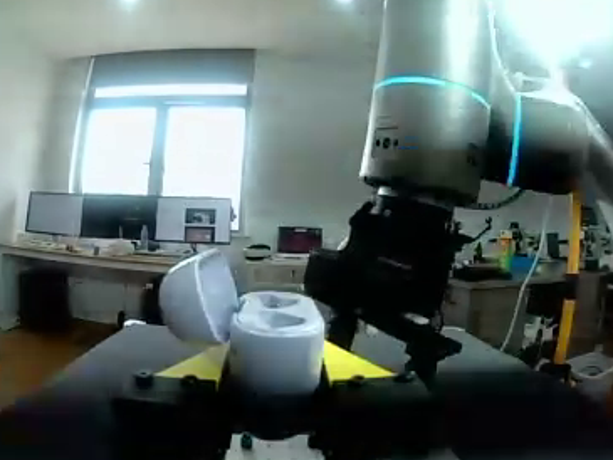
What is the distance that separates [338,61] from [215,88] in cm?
113.1

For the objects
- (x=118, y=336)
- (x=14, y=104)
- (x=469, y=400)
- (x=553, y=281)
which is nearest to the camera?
(x=469, y=400)

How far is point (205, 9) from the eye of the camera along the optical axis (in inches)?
86.72

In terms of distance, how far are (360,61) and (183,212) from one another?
203.6cm

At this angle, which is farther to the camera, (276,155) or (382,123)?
(276,155)

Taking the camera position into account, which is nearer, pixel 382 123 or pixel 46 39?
pixel 382 123

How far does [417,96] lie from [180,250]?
2.378 meters

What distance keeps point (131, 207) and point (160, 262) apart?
676 millimetres

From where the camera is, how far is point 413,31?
22.0cm

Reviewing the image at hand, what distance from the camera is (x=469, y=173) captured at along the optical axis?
226 mm

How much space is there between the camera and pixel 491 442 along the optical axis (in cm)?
26.6

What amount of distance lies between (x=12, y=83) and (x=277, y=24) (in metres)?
2.266

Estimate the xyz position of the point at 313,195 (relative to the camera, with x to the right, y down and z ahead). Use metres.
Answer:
(0.056, -0.280, 2.877)

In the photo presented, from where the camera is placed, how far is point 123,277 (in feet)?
8.608

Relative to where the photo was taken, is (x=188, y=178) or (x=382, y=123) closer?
(x=382, y=123)

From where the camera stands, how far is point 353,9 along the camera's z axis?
2.285 metres

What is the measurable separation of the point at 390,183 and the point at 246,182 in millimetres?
2682

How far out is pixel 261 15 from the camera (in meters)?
2.356

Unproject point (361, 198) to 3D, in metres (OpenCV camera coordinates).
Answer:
(0.461, -0.254, 2.901)

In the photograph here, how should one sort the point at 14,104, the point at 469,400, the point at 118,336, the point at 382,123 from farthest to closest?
the point at 14,104 > the point at 118,336 > the point at 469,400 > the point at 382,123

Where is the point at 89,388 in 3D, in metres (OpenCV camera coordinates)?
(-0.253, 0.196, 0.334)

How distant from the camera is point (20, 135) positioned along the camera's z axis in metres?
2.152

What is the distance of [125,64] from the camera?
2745 millimetres
